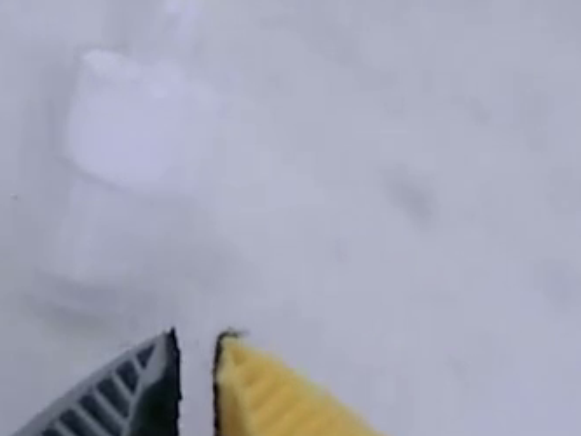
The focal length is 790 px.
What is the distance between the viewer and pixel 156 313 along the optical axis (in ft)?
0.533

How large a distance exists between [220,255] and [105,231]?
0.024m

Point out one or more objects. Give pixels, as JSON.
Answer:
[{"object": "table", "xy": [520, 79]}]

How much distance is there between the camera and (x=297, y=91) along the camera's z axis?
0.148m

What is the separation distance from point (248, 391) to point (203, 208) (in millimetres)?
48

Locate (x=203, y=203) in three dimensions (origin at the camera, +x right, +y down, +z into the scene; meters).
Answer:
(-0.017, -0.003, 0.155)

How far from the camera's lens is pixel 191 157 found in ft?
0.502

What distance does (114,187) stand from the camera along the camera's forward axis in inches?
6.13

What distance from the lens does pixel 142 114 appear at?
0.497ft

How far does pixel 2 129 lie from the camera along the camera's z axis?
158mm

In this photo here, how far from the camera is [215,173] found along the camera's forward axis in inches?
6.03

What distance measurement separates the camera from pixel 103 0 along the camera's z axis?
0.485ft

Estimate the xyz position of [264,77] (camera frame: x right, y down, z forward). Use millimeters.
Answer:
(-5, -26, 148)

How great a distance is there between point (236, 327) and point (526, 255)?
0.058 m

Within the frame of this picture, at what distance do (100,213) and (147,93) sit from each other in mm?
26
